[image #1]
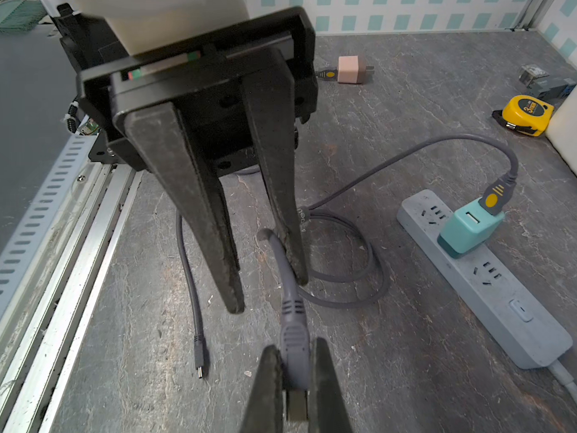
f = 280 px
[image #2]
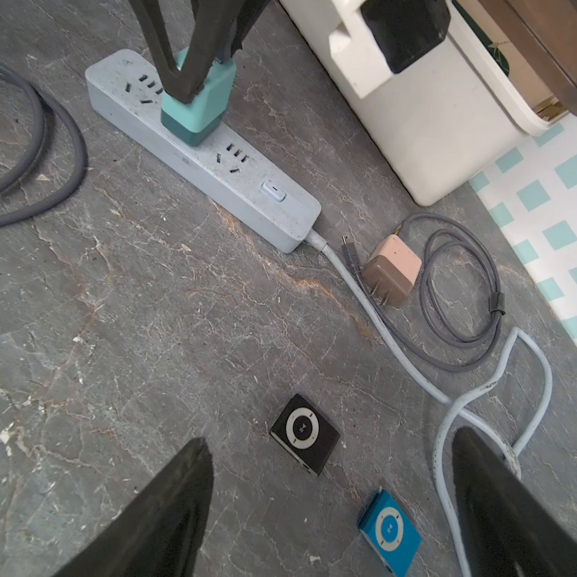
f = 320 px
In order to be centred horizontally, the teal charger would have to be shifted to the right.
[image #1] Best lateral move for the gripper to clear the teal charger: left.
